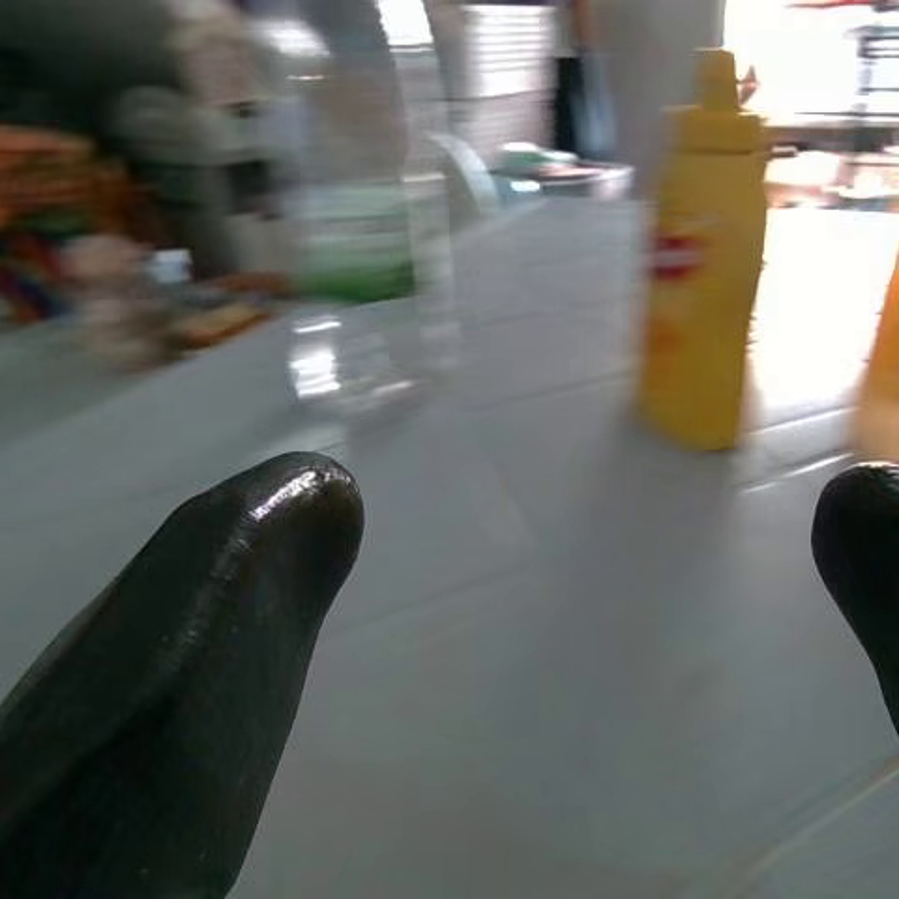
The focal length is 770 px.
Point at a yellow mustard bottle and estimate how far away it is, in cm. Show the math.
Position in the image: (712, 206)
Endpoints: (683, 442), (731, 55)
Size in pixels = √((731 - 683)² + (442 - 55)²) = 390 px
True size ≈ 15.1 cm
Depth = focal length · true size / size in pixels = 770 · 15.1 / 390 = 29.8 cm
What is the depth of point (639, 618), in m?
0.23
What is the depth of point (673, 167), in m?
0.30
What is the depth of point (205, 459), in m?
0.32
